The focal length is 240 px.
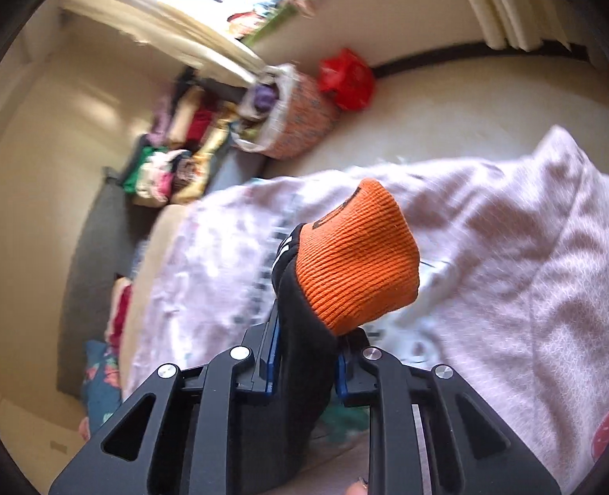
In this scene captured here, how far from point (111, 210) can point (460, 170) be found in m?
2.110

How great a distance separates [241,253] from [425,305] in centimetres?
23.0

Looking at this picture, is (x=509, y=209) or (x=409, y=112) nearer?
(x=509, y=209)

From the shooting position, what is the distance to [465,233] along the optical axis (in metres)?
0.116

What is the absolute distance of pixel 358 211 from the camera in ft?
0.272

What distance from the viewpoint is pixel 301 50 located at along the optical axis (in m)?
1.040

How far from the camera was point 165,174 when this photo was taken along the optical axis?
1.250 metres

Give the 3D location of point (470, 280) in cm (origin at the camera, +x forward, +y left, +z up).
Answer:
(11.0, -9.3, -1.8)

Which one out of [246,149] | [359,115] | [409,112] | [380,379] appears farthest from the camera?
[246,149]

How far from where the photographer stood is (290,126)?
109.8 cm

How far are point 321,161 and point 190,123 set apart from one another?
89.4cm

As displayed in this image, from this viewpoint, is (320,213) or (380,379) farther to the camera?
(320,213)

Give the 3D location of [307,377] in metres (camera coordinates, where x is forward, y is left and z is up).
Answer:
(0.081, -0.001, -0.049)

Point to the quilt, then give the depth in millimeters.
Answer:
(503, 245), 98 millimeters

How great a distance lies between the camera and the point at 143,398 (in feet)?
0.161

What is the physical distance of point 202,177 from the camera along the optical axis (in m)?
1.310

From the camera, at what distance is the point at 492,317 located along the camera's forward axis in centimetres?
9.3
